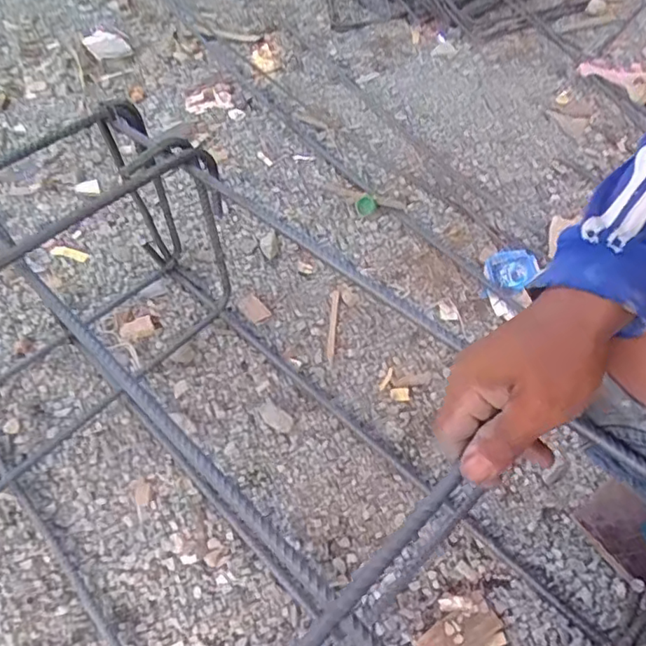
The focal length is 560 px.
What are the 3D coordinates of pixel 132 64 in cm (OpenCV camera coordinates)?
(-37.3, -50.6, 111.1)

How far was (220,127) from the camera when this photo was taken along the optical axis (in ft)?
3.303

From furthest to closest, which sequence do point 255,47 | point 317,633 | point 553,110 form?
1. point 255,47
2. point 553,110
3. point 317,633

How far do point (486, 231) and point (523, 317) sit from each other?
526 mm

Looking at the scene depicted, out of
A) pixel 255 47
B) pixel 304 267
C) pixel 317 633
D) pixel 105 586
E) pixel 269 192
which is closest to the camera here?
pixel 317 633

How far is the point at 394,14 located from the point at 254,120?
0.489 metres

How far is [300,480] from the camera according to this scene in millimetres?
628

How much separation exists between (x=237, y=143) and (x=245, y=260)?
0.276m

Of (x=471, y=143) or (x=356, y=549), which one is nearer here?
(x=356, y=549)

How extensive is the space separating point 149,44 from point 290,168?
48.7 cm

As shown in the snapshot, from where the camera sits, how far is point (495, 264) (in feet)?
2.569

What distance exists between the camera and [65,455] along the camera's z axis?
0.654 metres

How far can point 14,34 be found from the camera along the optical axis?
44.09 inches

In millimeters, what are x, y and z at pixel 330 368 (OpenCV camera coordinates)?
(9, 58, 710)

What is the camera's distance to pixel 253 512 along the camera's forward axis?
0.340 m

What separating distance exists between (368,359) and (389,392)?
2.08 inches

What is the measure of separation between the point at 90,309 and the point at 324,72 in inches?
26.65

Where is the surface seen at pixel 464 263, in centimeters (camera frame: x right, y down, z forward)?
(20.1, -8.4, 79.6)

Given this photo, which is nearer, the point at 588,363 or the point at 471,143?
the point at 588,363

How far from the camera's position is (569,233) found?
34.2cm

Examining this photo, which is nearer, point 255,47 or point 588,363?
point 588,363

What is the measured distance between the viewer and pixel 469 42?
1.148 m

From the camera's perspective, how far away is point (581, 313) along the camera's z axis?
31.0 cm
